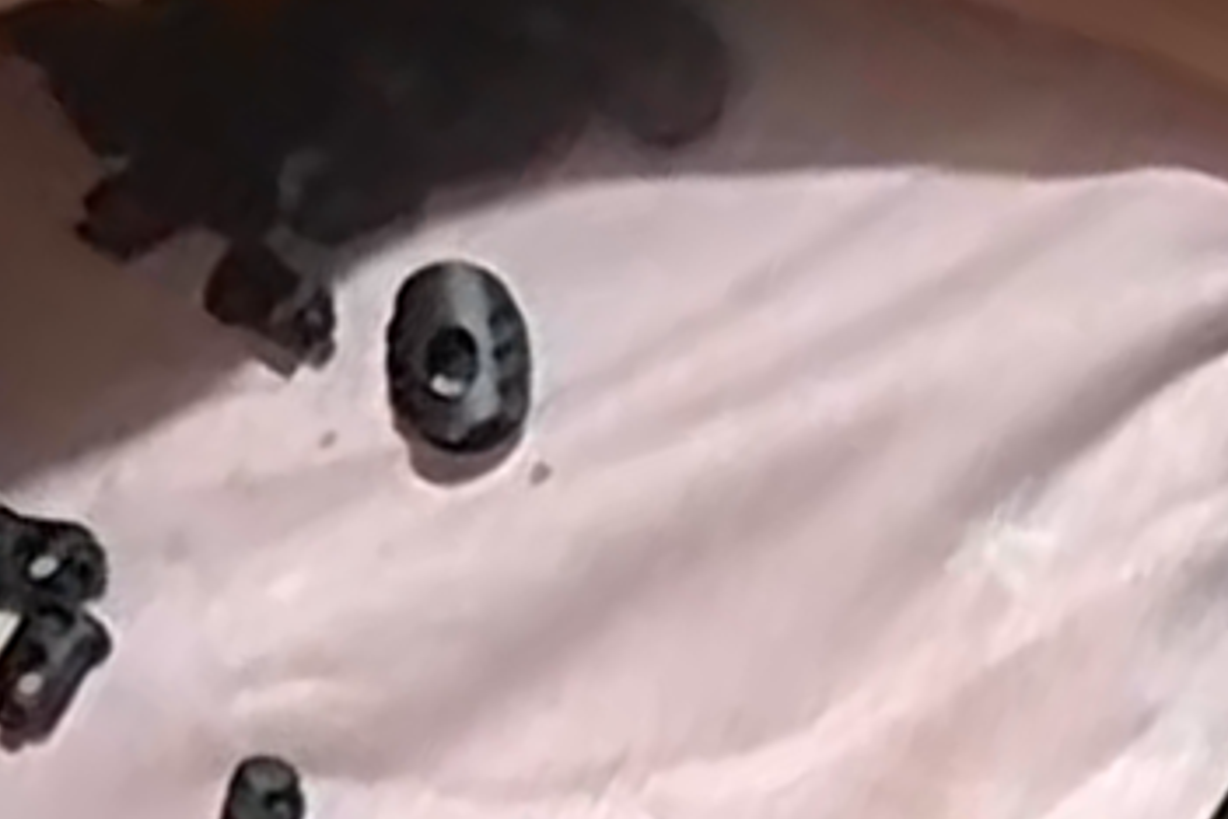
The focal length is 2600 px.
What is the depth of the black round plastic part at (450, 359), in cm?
31.8
